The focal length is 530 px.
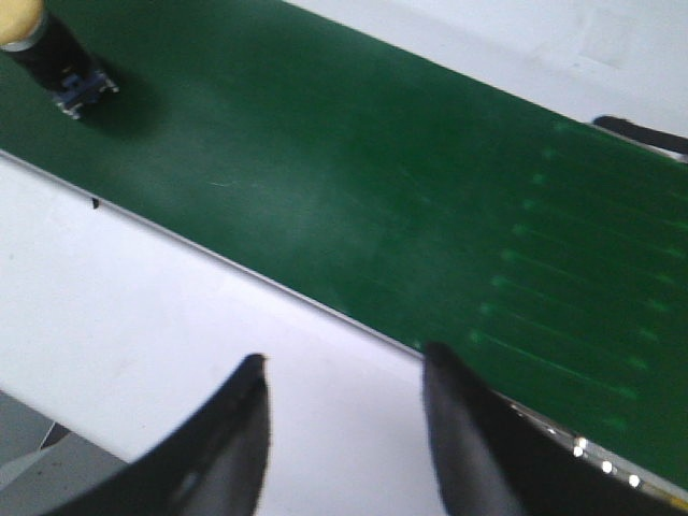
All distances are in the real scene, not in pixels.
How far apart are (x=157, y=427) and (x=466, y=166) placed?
0.793 ft

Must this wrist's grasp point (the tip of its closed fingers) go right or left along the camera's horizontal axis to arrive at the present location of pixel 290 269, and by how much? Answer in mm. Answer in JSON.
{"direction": "left", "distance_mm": 29}

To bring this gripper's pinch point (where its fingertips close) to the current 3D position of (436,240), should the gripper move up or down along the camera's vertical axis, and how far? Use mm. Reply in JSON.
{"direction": "up", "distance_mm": 35}

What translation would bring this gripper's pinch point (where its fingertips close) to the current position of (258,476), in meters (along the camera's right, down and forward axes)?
(-0.016, 0.004, -0.033)

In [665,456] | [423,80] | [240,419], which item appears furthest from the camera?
[423,80]

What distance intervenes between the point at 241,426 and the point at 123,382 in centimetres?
28.2

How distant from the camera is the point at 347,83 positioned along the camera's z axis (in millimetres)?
295

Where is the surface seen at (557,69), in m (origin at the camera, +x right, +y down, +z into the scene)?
(0.149, -0.121, 0.368)

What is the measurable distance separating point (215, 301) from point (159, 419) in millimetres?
79

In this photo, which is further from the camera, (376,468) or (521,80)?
(521,80)

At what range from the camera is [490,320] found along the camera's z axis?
266 millimetres

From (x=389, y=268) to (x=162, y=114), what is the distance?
152 mm

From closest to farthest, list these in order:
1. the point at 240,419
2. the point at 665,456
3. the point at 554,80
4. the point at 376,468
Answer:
the point at 240,419
the point at 665,456
the point at 376,468
the point at 554,80

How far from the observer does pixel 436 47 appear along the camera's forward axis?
374 millimetres

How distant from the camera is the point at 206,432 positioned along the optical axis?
8.2cm

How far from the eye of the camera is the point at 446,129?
287 mm

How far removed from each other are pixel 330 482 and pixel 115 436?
135 millimetres

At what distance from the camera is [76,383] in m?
0.34

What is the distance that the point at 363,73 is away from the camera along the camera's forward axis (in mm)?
296

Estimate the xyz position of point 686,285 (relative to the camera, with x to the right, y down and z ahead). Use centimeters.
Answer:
(17.2, 2.0, 26.6)

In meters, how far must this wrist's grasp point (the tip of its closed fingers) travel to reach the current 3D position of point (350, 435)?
0.22

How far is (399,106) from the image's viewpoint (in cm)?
29.1

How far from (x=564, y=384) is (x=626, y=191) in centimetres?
10.4

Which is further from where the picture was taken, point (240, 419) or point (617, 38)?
point (617, 38)

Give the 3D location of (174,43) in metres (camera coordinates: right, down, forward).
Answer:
(-0.095, -0.116, 0.306)

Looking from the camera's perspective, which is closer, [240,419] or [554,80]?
[240,419]

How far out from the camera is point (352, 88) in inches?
11.59
